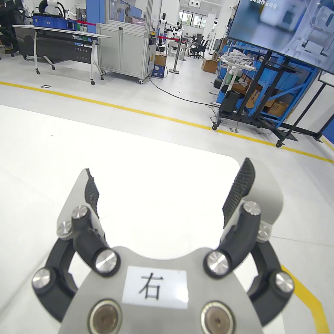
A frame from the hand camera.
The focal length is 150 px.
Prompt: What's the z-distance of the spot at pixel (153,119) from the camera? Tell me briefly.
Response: 2.07 m from the camera.

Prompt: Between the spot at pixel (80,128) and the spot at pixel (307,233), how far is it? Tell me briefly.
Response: ~1.78 m

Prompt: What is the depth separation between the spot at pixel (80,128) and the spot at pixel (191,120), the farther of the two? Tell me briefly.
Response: Something like 1.84 m.

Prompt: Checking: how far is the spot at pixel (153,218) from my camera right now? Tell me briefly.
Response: 0.31 m or so.

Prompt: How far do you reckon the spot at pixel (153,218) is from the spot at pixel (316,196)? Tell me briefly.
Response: I get 2.09 m.

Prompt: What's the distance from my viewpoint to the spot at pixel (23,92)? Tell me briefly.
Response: The depth is 1.86 m.

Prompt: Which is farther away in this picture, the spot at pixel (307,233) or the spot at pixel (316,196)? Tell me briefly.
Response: The farther one is the spot at pixel (316,196).

